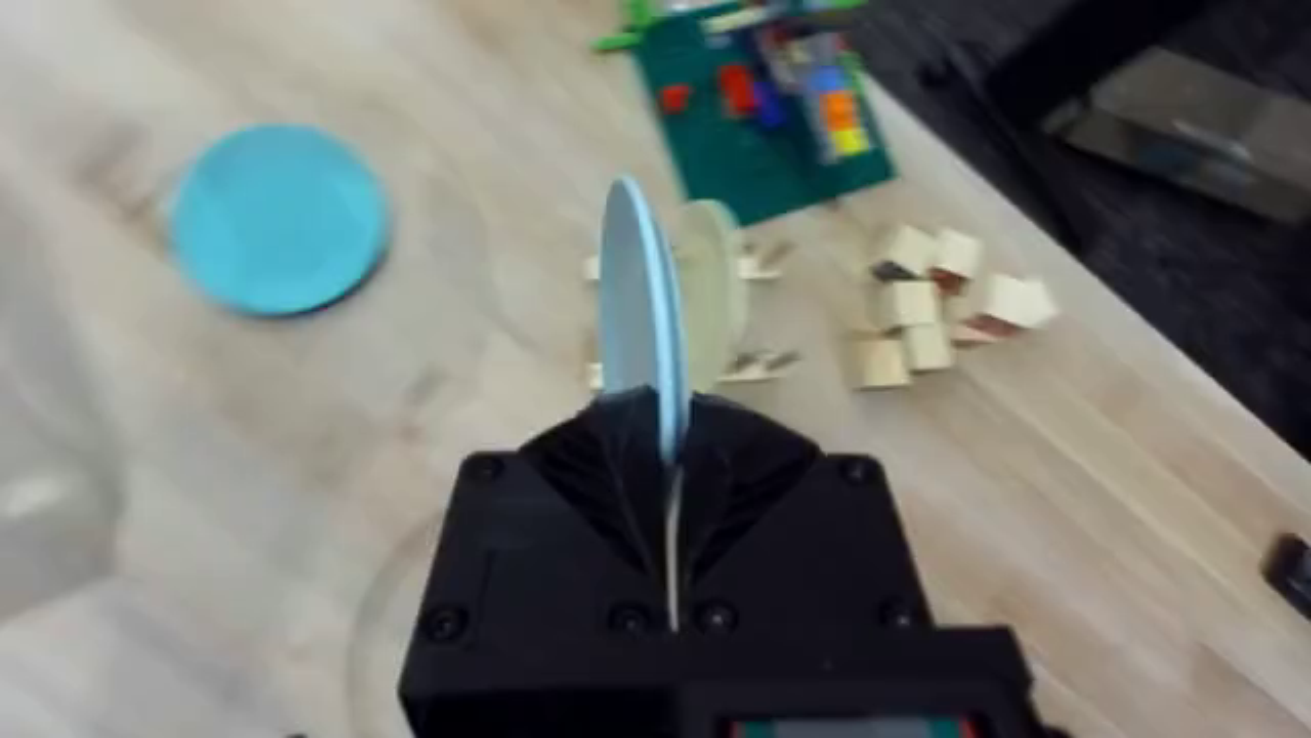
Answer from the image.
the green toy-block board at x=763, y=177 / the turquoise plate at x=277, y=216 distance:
12 in
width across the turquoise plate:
5 in
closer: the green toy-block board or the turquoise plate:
the turquoise plate
